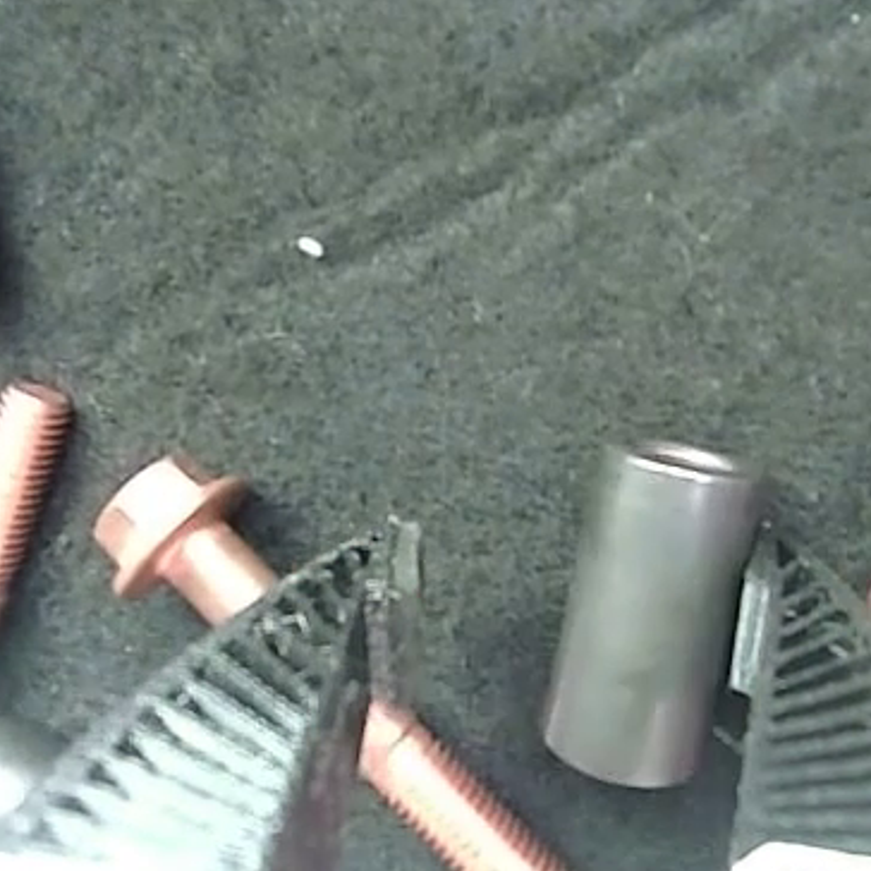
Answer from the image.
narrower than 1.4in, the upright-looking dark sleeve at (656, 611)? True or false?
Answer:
True
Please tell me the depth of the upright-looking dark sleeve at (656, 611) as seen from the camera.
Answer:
It's about 12cm away.
